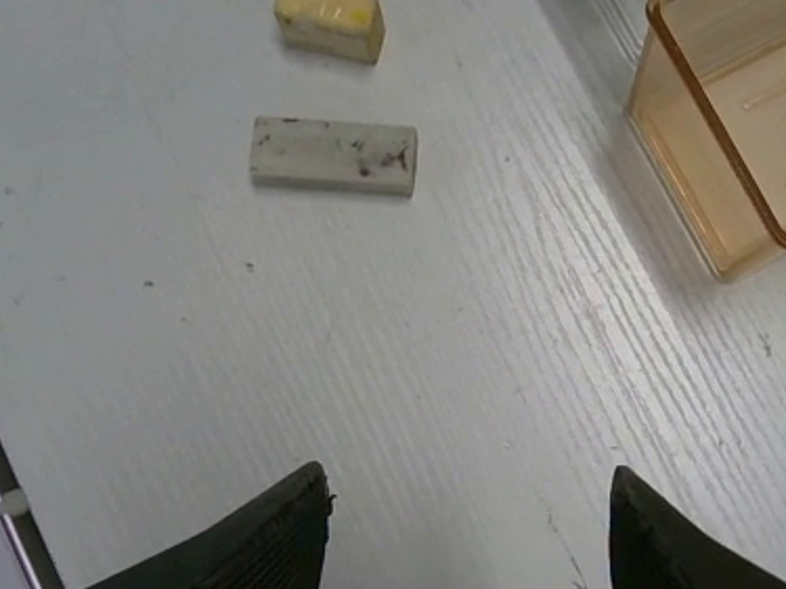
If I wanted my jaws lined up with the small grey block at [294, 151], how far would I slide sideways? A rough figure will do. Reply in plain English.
The sideways correction needed to align the end effector with the small grey block at [294, 151] is 6 cm to the left.
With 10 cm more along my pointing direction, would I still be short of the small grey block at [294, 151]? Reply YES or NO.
YES
